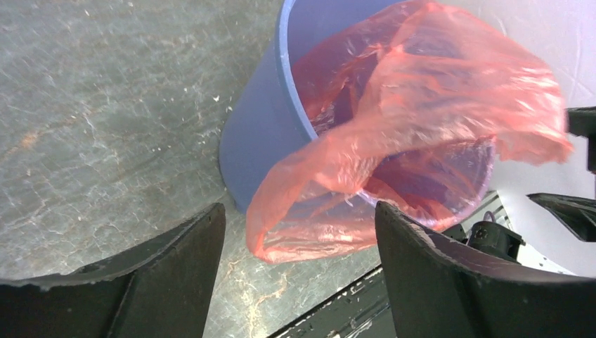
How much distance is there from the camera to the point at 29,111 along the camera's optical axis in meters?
0.35

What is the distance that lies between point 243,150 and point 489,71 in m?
0.22

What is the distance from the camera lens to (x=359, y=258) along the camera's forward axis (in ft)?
1.71

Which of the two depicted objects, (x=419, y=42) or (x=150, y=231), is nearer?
(x=419, y=42)

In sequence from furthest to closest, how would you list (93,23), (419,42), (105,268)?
1. (93,23)
2. (419,42)
3. (105,268)

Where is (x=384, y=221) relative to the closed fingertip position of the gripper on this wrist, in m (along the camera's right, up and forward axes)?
(0.037, -0.003, -0.021)

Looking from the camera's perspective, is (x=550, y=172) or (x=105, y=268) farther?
(x=550, y=172)

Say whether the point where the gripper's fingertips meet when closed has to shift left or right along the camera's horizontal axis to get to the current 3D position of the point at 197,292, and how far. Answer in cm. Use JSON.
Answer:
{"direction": "left", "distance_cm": 3.6}

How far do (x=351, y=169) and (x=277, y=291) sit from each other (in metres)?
0.32

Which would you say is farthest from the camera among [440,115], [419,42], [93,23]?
[93,23]

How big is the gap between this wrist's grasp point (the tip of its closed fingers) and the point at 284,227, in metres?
0.06

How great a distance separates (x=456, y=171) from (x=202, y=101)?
35.7 cm

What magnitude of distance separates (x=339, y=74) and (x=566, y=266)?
2.545 ft

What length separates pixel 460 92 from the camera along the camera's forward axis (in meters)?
0.17

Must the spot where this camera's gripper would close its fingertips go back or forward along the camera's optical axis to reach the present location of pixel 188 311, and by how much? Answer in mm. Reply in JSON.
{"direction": "back", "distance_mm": 50}

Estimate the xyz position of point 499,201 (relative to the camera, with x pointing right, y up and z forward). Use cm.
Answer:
(51.3, -8.1, 78.6)

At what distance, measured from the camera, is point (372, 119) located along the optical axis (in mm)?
169

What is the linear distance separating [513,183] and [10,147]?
0.95m

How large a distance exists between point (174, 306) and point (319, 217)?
0.13 m

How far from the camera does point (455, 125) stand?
0.16 metres

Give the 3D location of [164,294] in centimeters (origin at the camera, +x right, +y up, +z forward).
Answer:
(-3.8, -3.4, 8.3)

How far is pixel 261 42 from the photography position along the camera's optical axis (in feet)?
1.76

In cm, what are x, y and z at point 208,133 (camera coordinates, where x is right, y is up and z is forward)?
(-13.8, 5.4, 44.5)

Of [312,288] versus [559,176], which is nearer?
[312,288]

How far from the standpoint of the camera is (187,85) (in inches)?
17.61

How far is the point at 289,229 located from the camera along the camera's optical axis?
0.682 feet

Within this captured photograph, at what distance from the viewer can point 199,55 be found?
46.9 cm
